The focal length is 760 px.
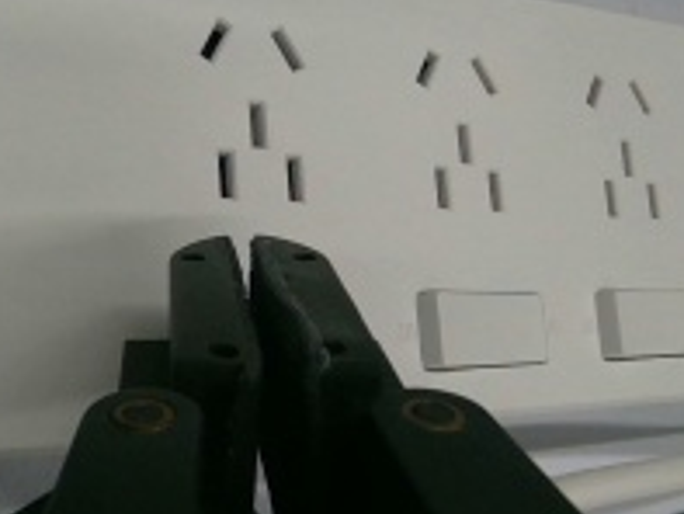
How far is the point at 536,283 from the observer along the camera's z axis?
15.6 cm

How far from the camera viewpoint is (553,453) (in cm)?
18.3

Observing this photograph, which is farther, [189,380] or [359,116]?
[359,116]

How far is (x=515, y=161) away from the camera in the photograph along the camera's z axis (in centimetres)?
15.9

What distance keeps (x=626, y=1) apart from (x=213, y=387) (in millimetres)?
196

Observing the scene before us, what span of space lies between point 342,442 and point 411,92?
0.09 meters

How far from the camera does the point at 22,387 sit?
10.1cm

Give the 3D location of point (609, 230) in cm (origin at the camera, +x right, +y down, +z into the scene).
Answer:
(5.4, -0.5, 17.0)

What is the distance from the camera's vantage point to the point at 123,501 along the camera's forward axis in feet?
0.19

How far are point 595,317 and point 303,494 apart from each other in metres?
0.10

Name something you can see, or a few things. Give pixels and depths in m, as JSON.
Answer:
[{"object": "power strip", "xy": [428, 175], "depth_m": 0.147}]

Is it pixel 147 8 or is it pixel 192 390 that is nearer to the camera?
pixel 192 390

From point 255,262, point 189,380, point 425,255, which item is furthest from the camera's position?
point 425,255

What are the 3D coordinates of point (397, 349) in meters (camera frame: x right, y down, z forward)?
(0.009, 0.016, 0.136)

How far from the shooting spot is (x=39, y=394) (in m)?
0.10

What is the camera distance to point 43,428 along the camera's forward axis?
0.333ft

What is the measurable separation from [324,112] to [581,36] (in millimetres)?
69

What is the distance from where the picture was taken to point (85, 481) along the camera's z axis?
0.196 feet
